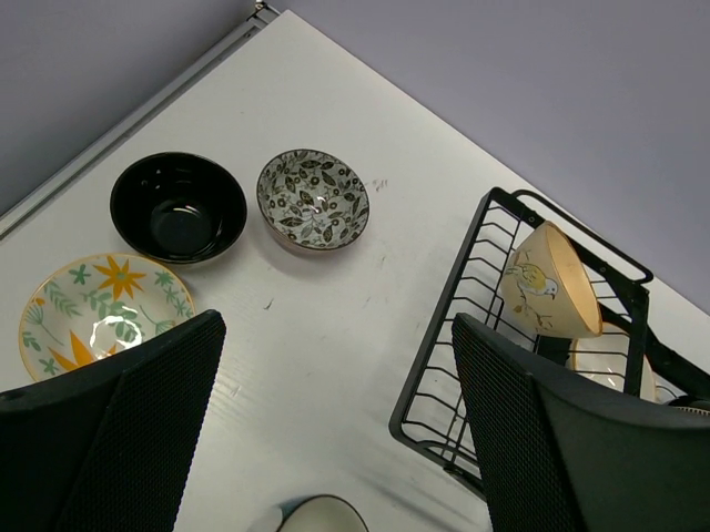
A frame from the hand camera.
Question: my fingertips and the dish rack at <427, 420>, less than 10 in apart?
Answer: No.

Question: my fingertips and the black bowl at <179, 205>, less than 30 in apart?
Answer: Yes.

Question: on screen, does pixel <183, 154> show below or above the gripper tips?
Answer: Above.

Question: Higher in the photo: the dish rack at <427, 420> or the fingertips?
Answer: The fingertips.

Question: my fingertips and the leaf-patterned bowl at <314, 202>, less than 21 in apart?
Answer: Yes.

